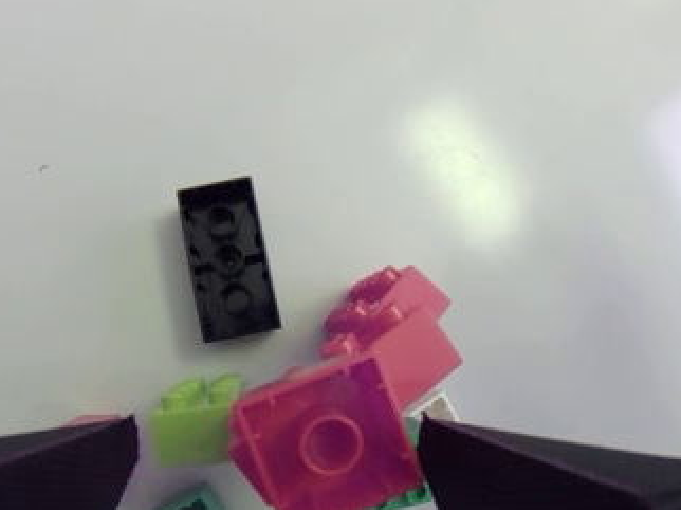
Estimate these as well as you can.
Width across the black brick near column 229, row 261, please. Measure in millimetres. That'd be about 31mm.
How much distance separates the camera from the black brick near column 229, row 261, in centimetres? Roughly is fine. Estimated at 19cm.
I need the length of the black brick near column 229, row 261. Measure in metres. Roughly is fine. I'd say 0.06m.
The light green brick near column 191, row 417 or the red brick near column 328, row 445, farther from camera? That would be the light green brick.
